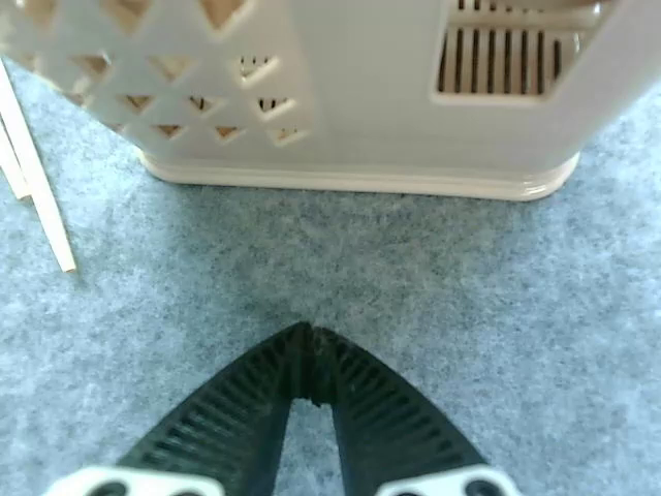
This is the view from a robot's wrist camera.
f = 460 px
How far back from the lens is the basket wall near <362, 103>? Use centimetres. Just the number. 9.9
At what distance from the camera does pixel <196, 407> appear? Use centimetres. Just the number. 9.4
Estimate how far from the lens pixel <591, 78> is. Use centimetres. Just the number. 8.3
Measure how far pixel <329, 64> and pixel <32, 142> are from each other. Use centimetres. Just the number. 13.3
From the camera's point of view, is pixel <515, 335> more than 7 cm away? yes
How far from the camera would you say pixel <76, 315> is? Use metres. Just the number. 0.151
